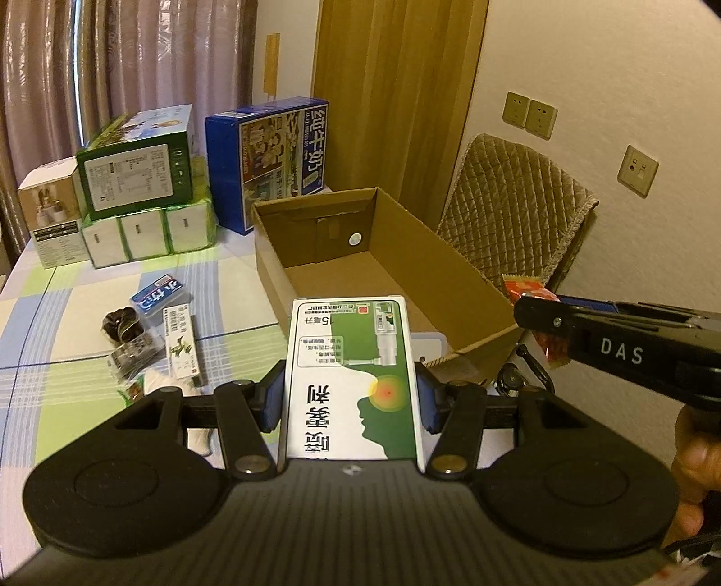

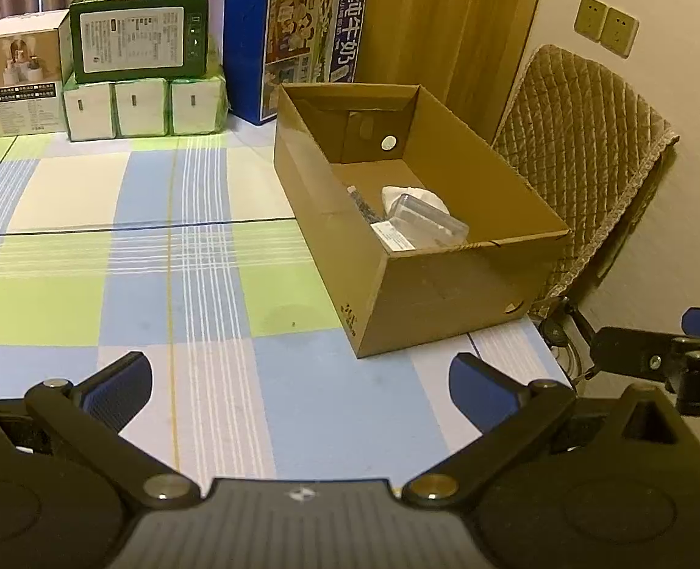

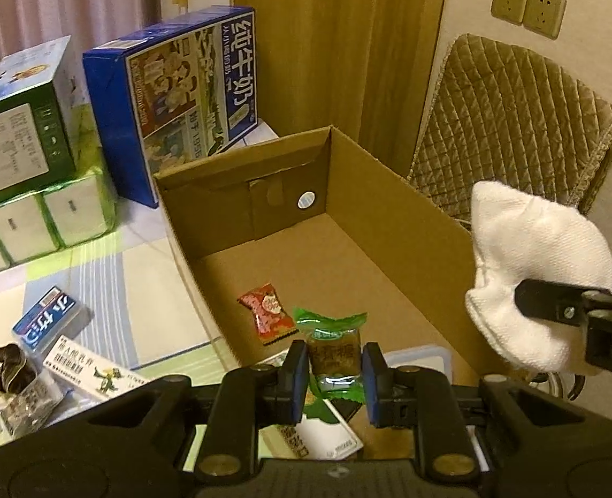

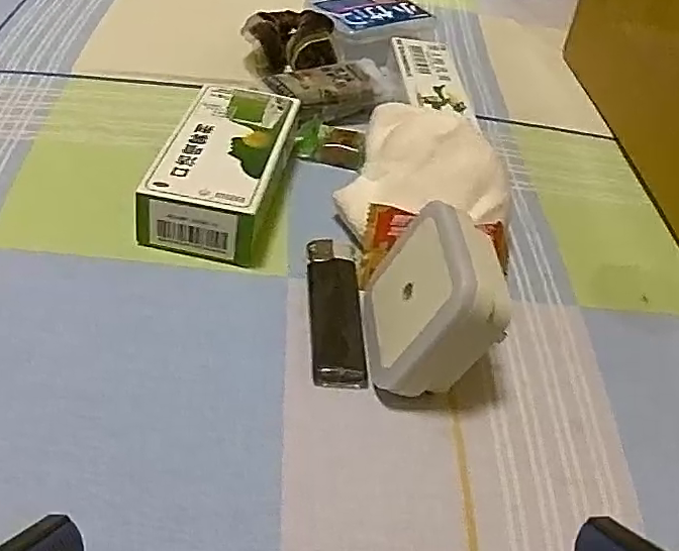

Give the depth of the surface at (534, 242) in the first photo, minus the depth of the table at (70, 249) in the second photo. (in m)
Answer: 0.289
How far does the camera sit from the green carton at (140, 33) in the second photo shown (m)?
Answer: 0.520
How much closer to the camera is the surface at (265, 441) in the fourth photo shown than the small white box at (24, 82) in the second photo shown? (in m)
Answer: 0.237
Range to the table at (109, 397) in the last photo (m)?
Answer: 0.288
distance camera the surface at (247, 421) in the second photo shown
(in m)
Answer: 0.365
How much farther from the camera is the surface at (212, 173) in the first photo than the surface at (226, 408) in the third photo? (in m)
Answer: 0.500
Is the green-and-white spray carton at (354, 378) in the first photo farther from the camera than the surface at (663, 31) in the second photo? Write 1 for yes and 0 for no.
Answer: 0
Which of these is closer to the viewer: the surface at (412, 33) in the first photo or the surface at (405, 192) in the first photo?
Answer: surface at (412, 33) in the first photo
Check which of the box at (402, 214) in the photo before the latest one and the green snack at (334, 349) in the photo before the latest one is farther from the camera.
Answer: box
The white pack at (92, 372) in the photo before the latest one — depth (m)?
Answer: 0.331
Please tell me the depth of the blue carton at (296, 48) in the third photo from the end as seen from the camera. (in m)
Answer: 0.676
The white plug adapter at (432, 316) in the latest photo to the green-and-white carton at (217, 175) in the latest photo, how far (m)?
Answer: 0.134
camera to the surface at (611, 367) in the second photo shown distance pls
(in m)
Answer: 0.176
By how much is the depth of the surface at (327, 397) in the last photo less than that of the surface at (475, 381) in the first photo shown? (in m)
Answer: 0.059
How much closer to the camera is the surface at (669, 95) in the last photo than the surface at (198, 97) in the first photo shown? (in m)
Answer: 0.810
